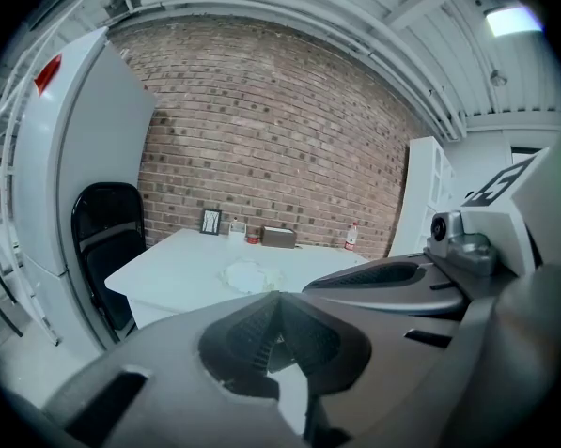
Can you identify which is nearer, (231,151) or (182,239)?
(182,239)

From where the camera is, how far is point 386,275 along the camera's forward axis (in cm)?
9.9

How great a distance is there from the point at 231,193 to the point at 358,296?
835 mm

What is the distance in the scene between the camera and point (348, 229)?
1.08m

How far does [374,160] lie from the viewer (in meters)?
1.02

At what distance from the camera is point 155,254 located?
42.5 cm

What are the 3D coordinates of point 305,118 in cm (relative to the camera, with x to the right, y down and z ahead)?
(17.1, -70.2, 81.0)

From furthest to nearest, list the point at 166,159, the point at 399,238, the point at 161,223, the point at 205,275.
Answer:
the point at 399,238, the point at 161,223, the point at 166,159, the point at 205,275

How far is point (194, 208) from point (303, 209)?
0.69 m

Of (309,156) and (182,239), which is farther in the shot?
(309,156)

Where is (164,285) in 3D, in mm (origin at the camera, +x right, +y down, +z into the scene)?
(-316, 172, 306)

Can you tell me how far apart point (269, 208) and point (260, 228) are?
0.14 metres

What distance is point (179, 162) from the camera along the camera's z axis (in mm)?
684

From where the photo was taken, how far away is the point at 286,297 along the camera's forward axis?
0.10m

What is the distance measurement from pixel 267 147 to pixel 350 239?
31.36 inches

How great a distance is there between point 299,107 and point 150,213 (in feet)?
3.85

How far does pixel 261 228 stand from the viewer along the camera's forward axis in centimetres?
86.6

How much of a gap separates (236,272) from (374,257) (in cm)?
138.4

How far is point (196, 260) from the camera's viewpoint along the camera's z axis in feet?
1.57

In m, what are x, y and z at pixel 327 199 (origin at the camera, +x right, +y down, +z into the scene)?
(0.333, -0.173, 0.972)

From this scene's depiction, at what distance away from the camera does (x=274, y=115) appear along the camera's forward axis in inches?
29.87

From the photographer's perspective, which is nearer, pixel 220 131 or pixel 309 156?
pixel 220 131

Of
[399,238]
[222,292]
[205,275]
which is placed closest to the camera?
[222,292]
